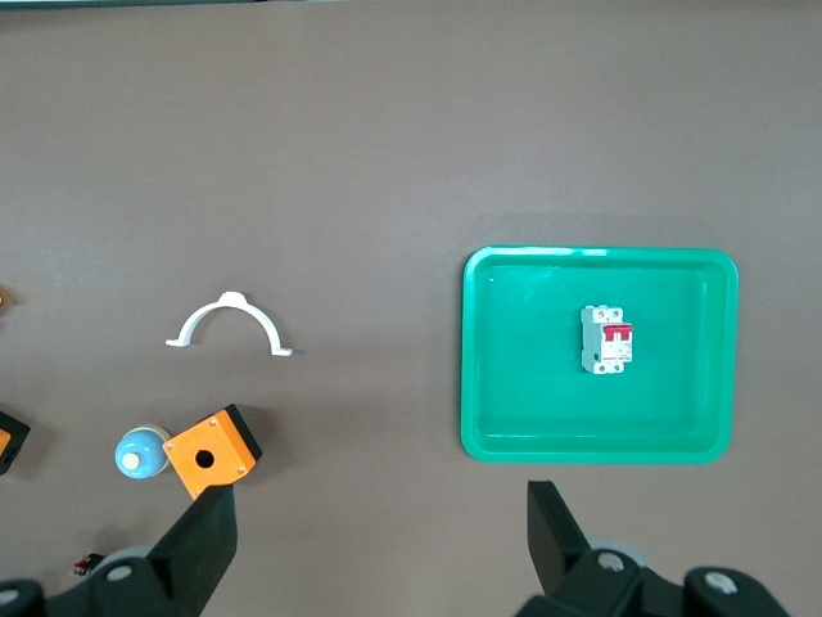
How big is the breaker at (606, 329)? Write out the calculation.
Real size ≈ 7.8 cm
Opposite edges: (606, 306), (608, 373)
Size in the image = √((608 − 606)² + (373 − 306)²) = 67 px
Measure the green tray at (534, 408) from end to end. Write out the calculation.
Real size ≈ 33.1 cm
Opposite edges: (463, 354), (734, 356)
Size in the image = √((734 − 463)² + (356 − 354)²) = 271 px
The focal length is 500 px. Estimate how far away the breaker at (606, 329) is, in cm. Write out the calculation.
Distance = focal length × real size ÷ size in the image = 500 × 7.8 ÷ 67 = 58.2 cm
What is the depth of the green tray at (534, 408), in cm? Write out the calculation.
Distance = focal length × real size ÷ size in the image = 500 × 33.1 ÷ 271 = 61.1 cm
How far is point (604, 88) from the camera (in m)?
0.61
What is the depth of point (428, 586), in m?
0.64
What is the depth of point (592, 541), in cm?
64.0
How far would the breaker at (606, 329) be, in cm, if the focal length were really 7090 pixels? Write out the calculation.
Distance = focal length × real size ÷ size in the image = 7090 × 7.8 ÷ 67 = 825.4 cm
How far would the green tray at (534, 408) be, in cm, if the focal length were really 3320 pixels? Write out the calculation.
Distance = focal length × real size ÷ size in the image = 3320 × 33.1 ÷ 271 = 405.5 cm
